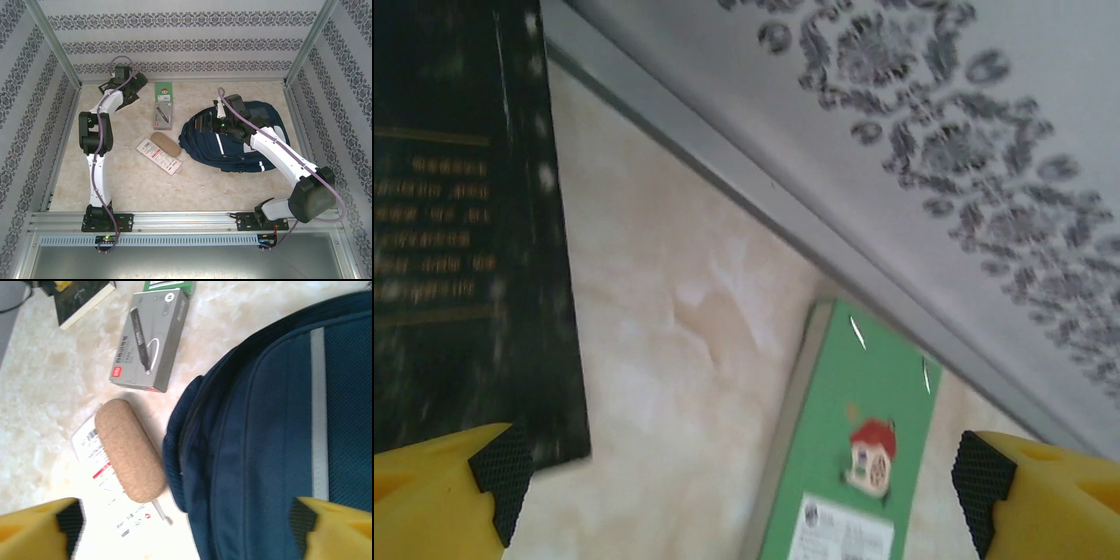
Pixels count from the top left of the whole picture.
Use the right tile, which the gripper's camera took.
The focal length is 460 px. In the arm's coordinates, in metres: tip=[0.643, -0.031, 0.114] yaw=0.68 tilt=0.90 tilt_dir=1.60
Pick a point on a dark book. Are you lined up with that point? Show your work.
Dark book: pixel (455, 234)
Going straight down, the gripper lands at: (592, 422)
Gap right in the picture ≈ -0.051 m
Gap up in the picture ≈ 0.056 m
Picture right, in the arm's axes = (cos(yaw), sin(yaw)) = (cos(0.68), sin(0.68)) = (0.778, 0.629)
Picture up, in the arm's axes = (-sin(yaw), cos(yaw)) = (-0.629, 0.778)
Move = gap right × picture right + gap up × picture up = -0.051 × (0.778, 0.629) + 0.056 × (-0.629, 0.778) = (-0.075, 0.011) m
Goal = tip + move = (0.643, -0.031) + (-0.075, 0.011) = (0.568, -0.020) m
Length of the move = √((-0.075)² + 0.011²) = 0.076 m
Lined up (within 0.02 m)? 0.076 ≥ 0.02, so no
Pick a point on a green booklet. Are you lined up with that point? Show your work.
Green booklet: pixel (863, 444)
Going straight down, the gripper lands at: (592, 422)
Gap right in the picture ≈ 0.124 m
Gap up in the picture ≈ -0.013 m
Picture right, in the arm's axes = (cos(yaw), sin(yaw)) = (cos(0.68), sin(0.68)) = (0.778, 0.629)
Picture up, in the arm's axes = (-sin(yaw), cos(yaw)) = (-0.629, 0.778)
Move = gap right × picture right + gap up × picture up = 0.124 × (0.778, 0.629) + (-0.013) × (-0.629, 0.778) = (0.105, 0.068) m
Goal = tip + move = (0.643, -0.031) + (0.105, 0.068) = (0.748, 0.037) m
Length of the move = √(0.105² + 0.068²) = 0.125 m
Lined up (within 0.02 m)? 0.125 ≥ 0.02, so no
